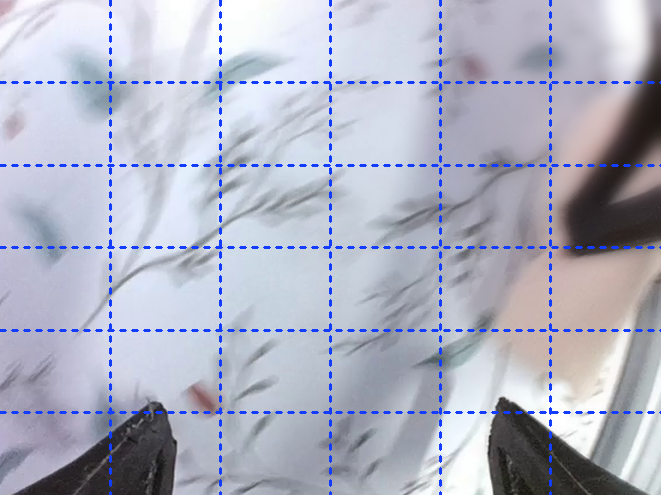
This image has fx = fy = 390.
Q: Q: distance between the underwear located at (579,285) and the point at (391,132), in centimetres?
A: approximately 8 cm
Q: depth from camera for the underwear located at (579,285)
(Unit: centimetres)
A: approximately 11 cm
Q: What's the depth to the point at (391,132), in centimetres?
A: approximately 11 cm
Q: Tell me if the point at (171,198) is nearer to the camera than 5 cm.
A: no
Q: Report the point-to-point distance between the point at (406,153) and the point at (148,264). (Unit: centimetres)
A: approximately 8 cm
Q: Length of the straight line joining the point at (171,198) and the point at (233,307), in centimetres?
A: approximately 3 cm
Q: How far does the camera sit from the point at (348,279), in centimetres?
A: approximately 11 cm
